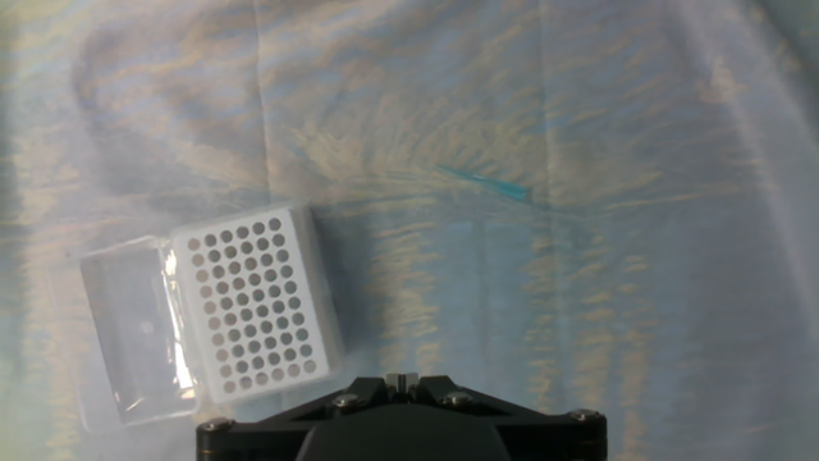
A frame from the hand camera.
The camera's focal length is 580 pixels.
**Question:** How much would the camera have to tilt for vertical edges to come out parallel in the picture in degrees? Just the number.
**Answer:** 89

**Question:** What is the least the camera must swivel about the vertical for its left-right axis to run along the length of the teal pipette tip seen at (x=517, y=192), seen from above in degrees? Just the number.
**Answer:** 21

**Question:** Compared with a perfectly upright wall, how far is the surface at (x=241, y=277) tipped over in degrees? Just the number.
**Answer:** 89

